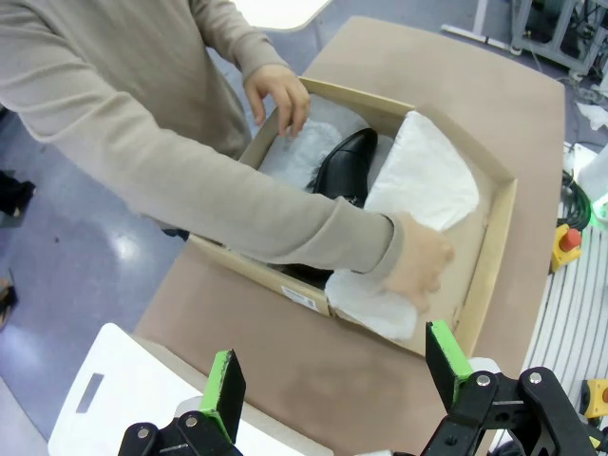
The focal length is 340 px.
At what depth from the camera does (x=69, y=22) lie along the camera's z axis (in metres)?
0.275

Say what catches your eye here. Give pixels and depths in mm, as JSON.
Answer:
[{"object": "red button", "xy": [568, 240], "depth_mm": 540}]

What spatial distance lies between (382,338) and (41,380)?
6.512ft

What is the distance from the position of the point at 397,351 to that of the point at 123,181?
41.9 cm

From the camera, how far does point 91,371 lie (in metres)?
0.387

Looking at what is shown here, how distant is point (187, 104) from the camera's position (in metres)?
0.522

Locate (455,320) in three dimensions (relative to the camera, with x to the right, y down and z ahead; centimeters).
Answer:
(21.4, 11.1, 47.0)

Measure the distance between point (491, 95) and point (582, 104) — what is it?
1.775 meters

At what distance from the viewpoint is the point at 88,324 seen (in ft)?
4.933

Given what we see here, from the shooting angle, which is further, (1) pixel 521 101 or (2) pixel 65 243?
(2) pixel 65 243

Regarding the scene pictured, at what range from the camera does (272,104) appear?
1.743 metres

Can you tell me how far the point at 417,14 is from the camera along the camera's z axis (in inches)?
83.81

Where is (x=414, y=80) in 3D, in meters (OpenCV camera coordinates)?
(0.223, -0.355, 0.657)

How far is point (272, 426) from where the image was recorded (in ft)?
1.287

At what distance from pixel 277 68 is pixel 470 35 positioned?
2.354 metres

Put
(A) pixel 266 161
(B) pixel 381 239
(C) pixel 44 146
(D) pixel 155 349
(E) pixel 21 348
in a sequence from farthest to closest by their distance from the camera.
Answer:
(C) pixel 44 146 > (E) pixel 21 348 > (A) pixel 266 161 > (D) pixel 155 349 > (B) pixel 381 239

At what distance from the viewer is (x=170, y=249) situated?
5.218ft

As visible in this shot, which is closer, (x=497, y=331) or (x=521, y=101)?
(x=497, y=331)
